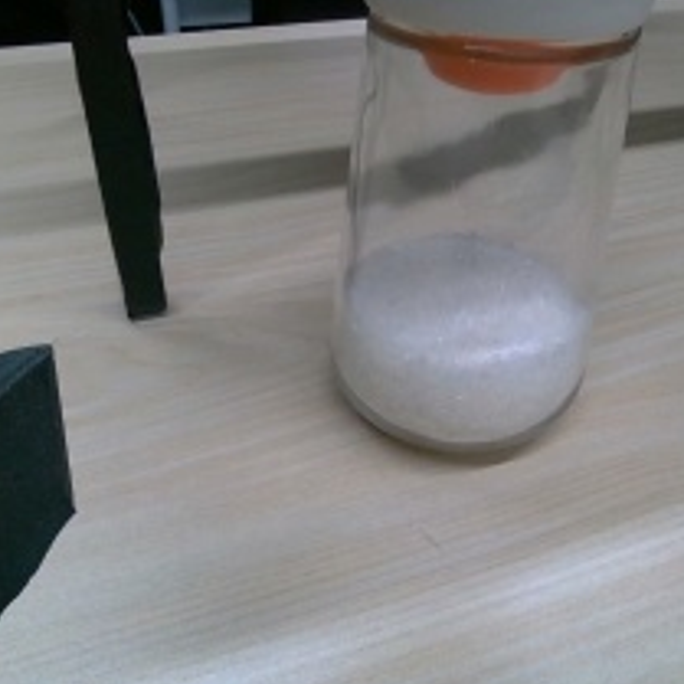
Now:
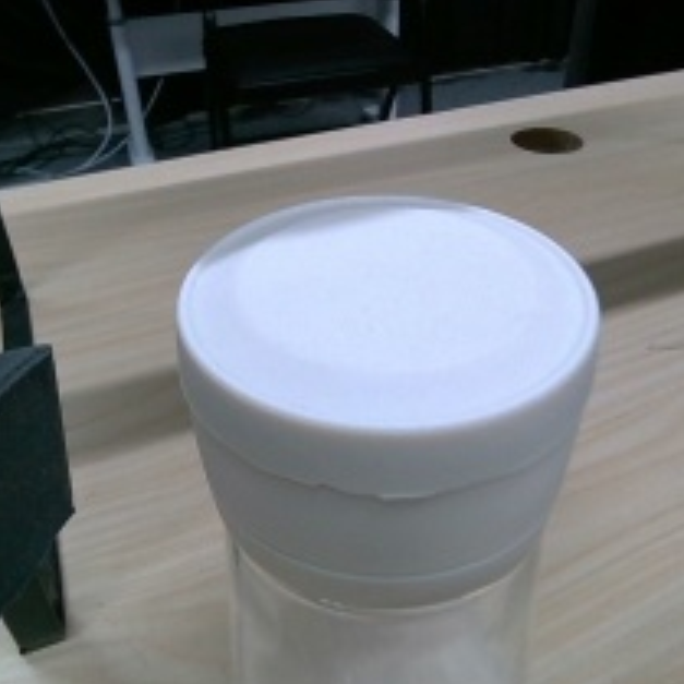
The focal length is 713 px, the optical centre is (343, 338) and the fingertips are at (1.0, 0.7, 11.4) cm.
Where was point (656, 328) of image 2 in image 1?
out of view
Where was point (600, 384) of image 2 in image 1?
[647, 187]
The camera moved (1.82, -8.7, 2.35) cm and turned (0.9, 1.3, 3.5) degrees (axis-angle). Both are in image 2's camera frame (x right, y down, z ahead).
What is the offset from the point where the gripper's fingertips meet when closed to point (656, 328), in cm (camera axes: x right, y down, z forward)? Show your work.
In image 1: out of view, so can't triangulate
Depth by eye ≈ 31.6 cm
Right of the camera = (x − centre x) × depth ÷ focal length = (656 − 343) × 31.6 ÷ 713 = 13.9 cm
Down from the camera = (y − centre y) × depth ÷ focal length = (328 − 338) × 31.6 ÷ 713 = -0.4 cm
From the fingertips = (right, down, depth) − fingertips = (13.9, -0.4, 31.6) − (1.0, 0.7, 11.4) = (12.9, -1.1, 20.2) cm
Between the fingers? no
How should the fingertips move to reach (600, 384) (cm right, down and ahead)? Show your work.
In image 1: (647, 187)
Lens distortion: small
Corrected for the turn = (647, 187) rotated by (-0.9, -1.3, -3.5) degrees = (618, 182)
Parallax in y = 182 − 384 = -202 px
Pixels from centre = 182 − 338 = -156 px
Depth = (focal length × move down − pixels from centre × move ahead) ÷ parallax = (713 × (-8.7) − (-156) × 2.35) ÷ (-202) = (-6203.1 − (-366.6)) ÷ (-202) = -5836.5 ÷ (-202) = 28.9 cm
Right of the camera = (x − centre x) × depth ÷ focal length = (600 − 343) × 28.9 ÷ 713 = 10.4 cm
Down from the camera = (y − centre y) × depth ÷ focal length = (384 − 338) × 28.9 ÷ 713 = 1.9 cm
From the fingertips = (right, down, depth) − fingertips = (10.4, 1.9, 28.9) − (1.0, 0.7, 11.4) = (9.4, 1.2, 17.5) cm
Between the fingers? no
